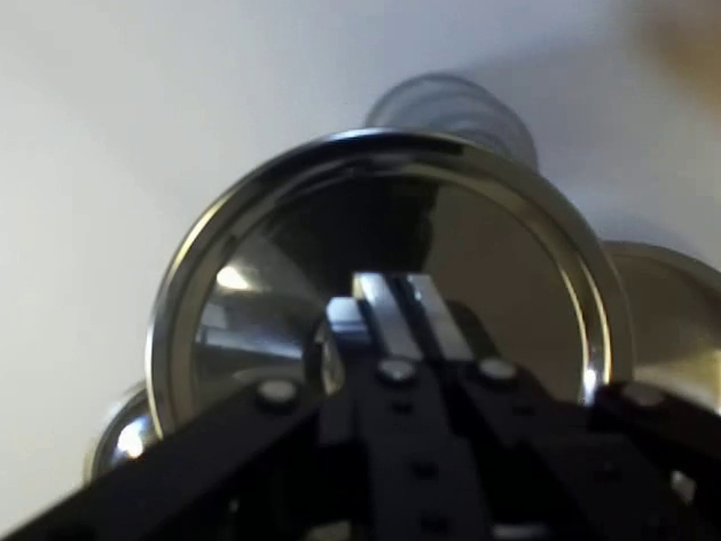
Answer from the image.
Pick the nearer of the spot at pixel (x=112, y=516) and the spot at pixel (x=469, y=164). Reply in plain English.
The spot at pixel (x=112, y=516) and the spot at pixel (x=469, y=164) differ in depth, and the closer of them is the spot at pixel (x=112, y=516).
I want to know how far the spot at pixel (x=365, y=296) is from the camera. Reply in plain English.
The camera is separated from the spot at pixel (x=365, y=296) by 16.6 centimetres.
How much greater is the camera distance to the spot at pixel (x=182, y=384) than to the spot at pixel (x=401, y=332)? Reply in plain English.
Along the optical axis, the spot at pixel (x=182, y=384) is offset behind the spot at pixel (x=401, y=332) by 4.8 centimetres.
